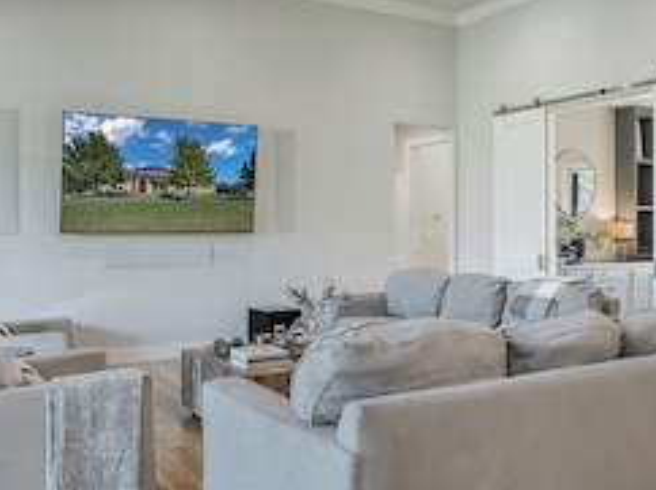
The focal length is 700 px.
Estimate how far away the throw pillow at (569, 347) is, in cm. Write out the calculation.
Edges: (507, 351), (622, 332)
Actual span: about 38.0 cm
Span in pixels = sqrt((622 - 507)^2 + (351 - 332)^2) = 117 px
Depth = focal length * actual span / span in pixels = 700 * 38.0 / 117 = 227.4 cm
